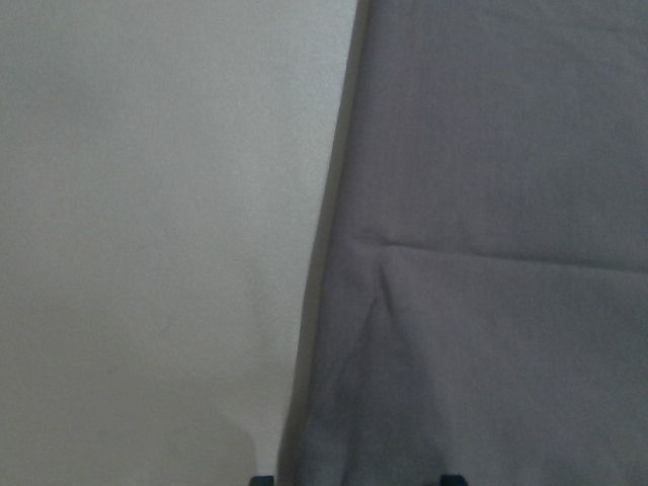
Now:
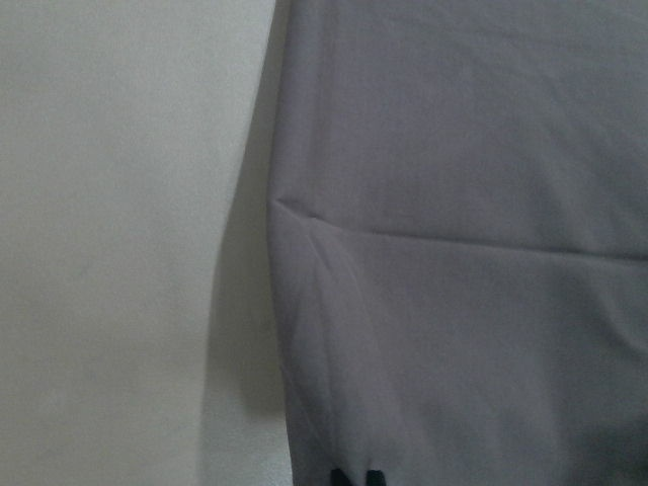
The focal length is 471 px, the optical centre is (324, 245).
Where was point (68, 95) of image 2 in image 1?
[144, 131]
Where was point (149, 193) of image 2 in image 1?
[234, 237]
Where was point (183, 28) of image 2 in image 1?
[264, 50]
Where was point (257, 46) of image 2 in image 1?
[344, 64]
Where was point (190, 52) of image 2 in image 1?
[272, 75]
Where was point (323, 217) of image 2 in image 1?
[425, 255]
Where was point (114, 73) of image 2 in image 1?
[192, 104]
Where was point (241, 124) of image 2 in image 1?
[330, 153]
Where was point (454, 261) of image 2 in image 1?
[572, 300]
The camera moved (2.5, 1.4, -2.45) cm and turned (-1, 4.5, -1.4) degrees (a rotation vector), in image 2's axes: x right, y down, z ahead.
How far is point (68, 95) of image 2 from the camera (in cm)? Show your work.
Same point in image 1: (144, 131)
Lens distortion: small
Without the rotation = (144, 131) rotated by (1, -4.5, 1.4) degrees = (102, 113)
Shift in x = 102 − 68 = 34 px
Pixels from centre = 102 − 324 = -222 px
Depth = (focal length × move right − pixels from centre × move ahead) / shift = (471 × 2.5 − (-222) × (-2.45)) / 34 = (1177.5 − 543.9) / 34 = 633.6 / 34 = 18.6 cm
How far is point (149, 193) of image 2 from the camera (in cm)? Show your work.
Same point in image 1: (234, 237)
Lens distortion: small
Without the rotation = (234, 237) rotated by (1, -4.5, 1.4) degrees = (195, 226)
Shift in x = 195 − 149 = 46 px
Pixels from centre = 195 − 324 = -129 px
Depth = (focal length × move right − pixels from centre × move ahead) / shift = (471 × 2.5 − (-129) × (-2.45)) / 46 = (1177.5 − 316.05) / 46 = 861.45 / 46 = 18.7 cm
